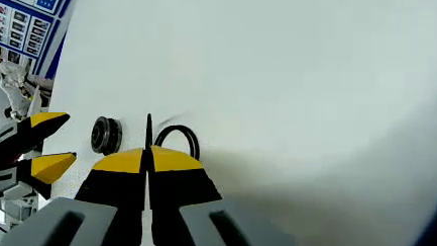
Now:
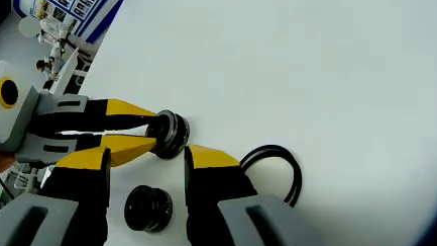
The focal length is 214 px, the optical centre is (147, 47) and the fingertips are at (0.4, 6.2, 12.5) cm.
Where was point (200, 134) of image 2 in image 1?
[130, 131]
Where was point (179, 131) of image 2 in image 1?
[112, 131]
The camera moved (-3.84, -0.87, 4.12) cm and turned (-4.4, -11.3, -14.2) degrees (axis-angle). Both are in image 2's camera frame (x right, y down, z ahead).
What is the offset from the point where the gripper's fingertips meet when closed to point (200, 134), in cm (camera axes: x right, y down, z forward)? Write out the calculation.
In image 1: (130, 131)
Lens distortion: too large to triangulate
Estimated depth ≈ 16.0 cm
Right of the camera ≈ 4.3 cm
Down from the camera ≈ 7.0 cm
From the fingertips = (right, down, depth) − fingertips = (4.3, 7.0, 16.0) − (0.4, 6.2, 12.5) = (3.9, 0.8, 3.5) cm
Would the fingertips close on that exact spot? no
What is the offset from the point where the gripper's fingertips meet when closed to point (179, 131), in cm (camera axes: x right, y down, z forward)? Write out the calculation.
In image 1: (112, 131)
Lens distortion: too large to triangulate
Estimated depth ≈ 16.7 cm
Right of the camera ≈ 2.7 cm
Down from the camera ≈ 7.0 cm
From the fingertips = (right, down, depth) − fingertips = (2.7, 7.0, 16.7) − (0.4, 6.2, 12.5) = (2.3, 0.8, 4.2) cm
Would the fingertips close on that exact spot? no
